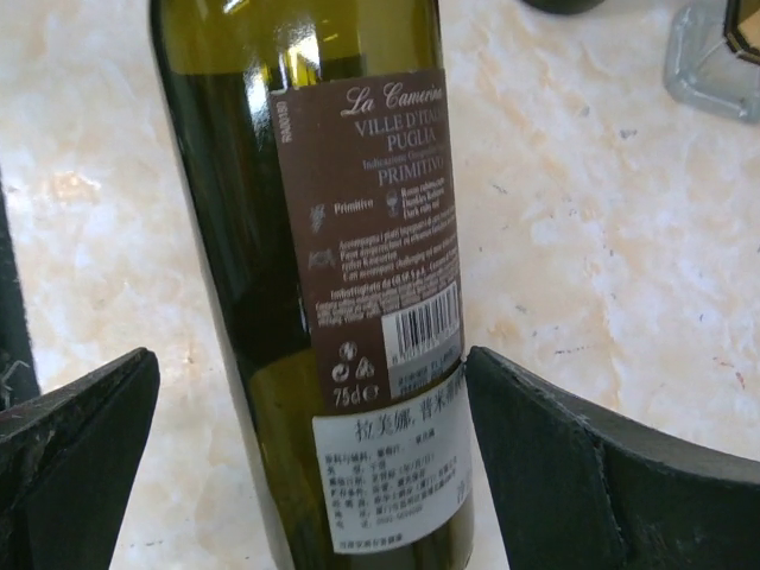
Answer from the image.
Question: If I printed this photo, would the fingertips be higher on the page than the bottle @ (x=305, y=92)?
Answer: no

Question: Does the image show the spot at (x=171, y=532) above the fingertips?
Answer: no

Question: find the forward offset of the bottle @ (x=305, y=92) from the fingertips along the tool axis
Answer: about 1.9 centimetres

